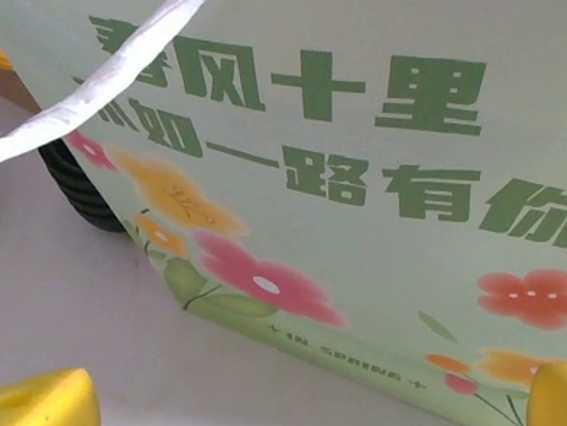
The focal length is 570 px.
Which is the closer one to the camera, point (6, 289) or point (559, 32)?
point (559, 32)

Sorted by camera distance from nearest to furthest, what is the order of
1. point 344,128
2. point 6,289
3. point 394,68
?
1. point 394,68
2. point 344,128
3. point 6,289

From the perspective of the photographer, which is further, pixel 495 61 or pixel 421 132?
pixel 421 132

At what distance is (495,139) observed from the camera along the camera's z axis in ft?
0.344

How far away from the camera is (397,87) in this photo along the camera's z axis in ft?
0.347

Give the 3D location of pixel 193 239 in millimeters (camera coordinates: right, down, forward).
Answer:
(-35, 10, 223)

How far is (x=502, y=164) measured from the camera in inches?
4.31

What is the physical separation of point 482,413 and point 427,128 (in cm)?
17.4

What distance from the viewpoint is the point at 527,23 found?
84 mm

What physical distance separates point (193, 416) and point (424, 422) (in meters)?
0.114

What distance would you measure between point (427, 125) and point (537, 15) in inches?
1.27

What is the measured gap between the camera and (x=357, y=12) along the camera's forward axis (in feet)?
0.315

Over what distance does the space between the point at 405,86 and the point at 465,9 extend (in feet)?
0.067

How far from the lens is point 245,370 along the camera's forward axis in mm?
302

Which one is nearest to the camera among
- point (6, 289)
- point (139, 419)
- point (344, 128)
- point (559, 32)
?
point (559, 32)

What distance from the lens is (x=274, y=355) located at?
0.304 m

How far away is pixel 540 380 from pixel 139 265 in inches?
11.42

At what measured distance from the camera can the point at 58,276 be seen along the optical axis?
0.355m

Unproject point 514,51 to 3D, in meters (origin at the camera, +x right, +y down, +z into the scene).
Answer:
(0.037, -0.026, 0.088)

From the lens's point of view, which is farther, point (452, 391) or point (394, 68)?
point (452, 391)

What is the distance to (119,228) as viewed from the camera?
1.145 ft

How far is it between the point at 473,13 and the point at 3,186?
0.394 meters

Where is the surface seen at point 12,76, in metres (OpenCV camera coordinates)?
(-0.194, -0.098, 0.407)
